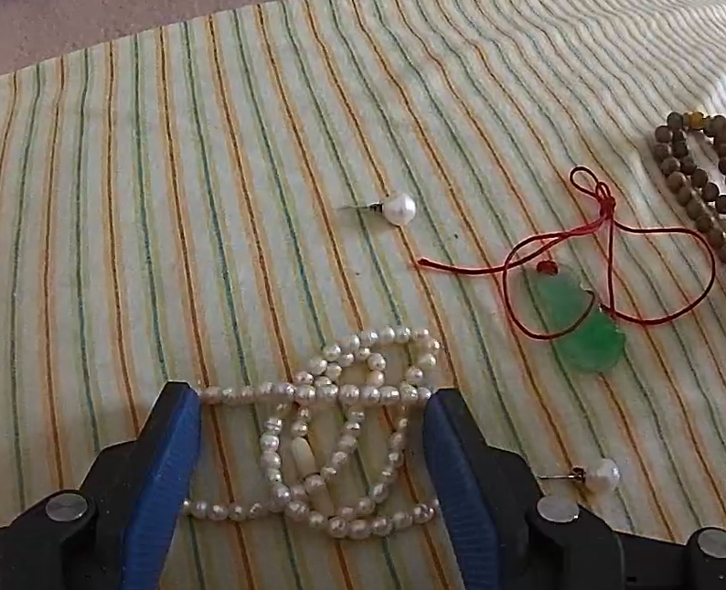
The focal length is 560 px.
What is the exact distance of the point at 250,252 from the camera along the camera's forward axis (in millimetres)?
140

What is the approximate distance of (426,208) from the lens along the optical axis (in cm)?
15.4

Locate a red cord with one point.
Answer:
[607,206]

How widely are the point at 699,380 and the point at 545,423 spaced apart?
5.1 centimetres

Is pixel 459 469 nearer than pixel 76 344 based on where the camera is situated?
Yes

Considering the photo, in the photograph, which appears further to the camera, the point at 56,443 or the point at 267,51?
the point at 267,51

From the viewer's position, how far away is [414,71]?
0.18m

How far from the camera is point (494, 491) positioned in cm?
8.3

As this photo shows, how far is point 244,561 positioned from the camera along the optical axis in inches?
4.04

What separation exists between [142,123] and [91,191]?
0.098ft

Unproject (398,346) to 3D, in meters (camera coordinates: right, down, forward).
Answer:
(0.008, 0.012, 0.132)

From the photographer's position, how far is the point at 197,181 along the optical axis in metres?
0.15

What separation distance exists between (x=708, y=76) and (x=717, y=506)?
0.630 ft

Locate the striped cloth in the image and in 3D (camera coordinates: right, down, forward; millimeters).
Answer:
[215, 156], at (-42, -40, 156)

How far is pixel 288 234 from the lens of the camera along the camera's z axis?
0.14m

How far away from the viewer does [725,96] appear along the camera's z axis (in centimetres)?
20.7

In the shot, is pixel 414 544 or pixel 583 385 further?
pixel 583 385

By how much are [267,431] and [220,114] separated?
0.10 m

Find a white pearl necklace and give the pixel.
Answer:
(338, 422)

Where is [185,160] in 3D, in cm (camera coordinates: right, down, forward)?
(-5.1, -3.9, 15.4)
